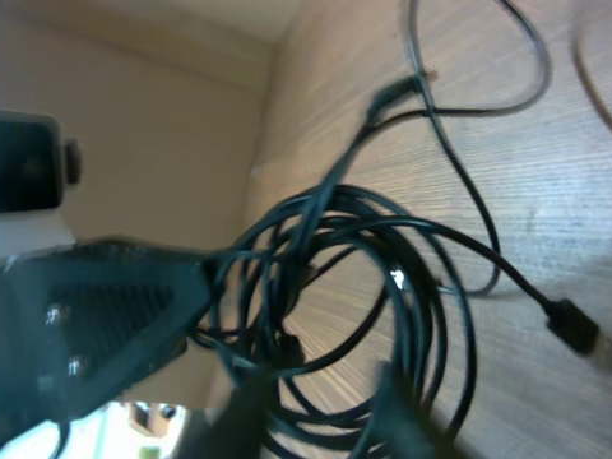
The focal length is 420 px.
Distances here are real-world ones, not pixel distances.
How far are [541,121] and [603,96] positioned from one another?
3.2cm

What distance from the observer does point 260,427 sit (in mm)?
69

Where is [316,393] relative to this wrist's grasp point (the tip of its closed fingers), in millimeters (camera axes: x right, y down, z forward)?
(6, 122, 301)

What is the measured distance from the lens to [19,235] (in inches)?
6.83

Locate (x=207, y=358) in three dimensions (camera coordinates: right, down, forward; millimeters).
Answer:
(-204, 269, 871)

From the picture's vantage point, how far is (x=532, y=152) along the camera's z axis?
0.207 metres

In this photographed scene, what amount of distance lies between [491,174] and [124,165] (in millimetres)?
745

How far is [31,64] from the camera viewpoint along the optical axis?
0.770m

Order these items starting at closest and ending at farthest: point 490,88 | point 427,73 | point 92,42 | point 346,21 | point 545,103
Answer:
point 545,103 < point 490,88 < point 427,73 < point 346,21 < point 92,42

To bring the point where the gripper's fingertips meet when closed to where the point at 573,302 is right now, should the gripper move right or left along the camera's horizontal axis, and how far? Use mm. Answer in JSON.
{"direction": "right", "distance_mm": 111}

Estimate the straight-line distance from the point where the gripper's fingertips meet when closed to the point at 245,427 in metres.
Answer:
0.034

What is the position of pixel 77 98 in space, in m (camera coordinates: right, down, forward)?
(-0.425, -0.244, 0.790)

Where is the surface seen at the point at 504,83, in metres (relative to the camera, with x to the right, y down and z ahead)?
(0.116, -0.085, 0.234)

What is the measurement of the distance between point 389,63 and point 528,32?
163 mm

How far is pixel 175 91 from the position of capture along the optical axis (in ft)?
2.726

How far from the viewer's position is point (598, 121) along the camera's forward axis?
0.576ft

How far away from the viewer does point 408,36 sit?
34.9 centimetres

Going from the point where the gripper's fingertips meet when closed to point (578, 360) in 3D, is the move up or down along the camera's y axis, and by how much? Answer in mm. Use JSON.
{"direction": "down", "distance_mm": 20}

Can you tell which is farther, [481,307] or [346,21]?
[346,21]

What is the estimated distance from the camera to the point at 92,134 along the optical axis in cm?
79.8

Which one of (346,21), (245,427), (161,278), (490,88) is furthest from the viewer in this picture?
(346,21)

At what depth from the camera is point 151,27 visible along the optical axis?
2.675ft

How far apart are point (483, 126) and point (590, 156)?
0.076m

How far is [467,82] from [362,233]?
182 mm
